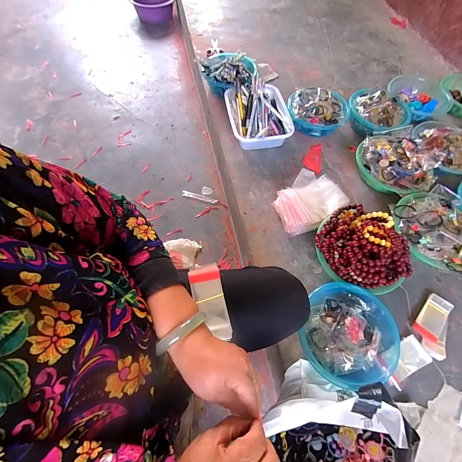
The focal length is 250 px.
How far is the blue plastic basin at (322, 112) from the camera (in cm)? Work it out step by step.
Opposite edges: (288, 111), (349, 111)
True size ≈ 22.5 cm
Size in the image = 349 - 288 = 61 px
Depth = focal length · true size / size in the image = 250 · 22.5 / 61 = 92.2 cm
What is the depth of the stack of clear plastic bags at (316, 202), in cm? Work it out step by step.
Opposite edges: (285, 231), (340, 188)
True size ≈ 21.8 cm
Size in the image = √((340 - 285)² + (231 - 188)²) = 70 px
Depth = focal length · true size / size in the image = 250 · 21.8 / 70 = 77.9 cm
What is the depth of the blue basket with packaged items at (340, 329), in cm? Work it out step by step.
Opposite edges: (344, 282), (344, 389)
True size ≈ 26.0 cm
Size in the image = 389 - 282 = 107 px
Depth = focal length · true size / size in the image = 250 · 26.0 / 107 = 60.7 cm
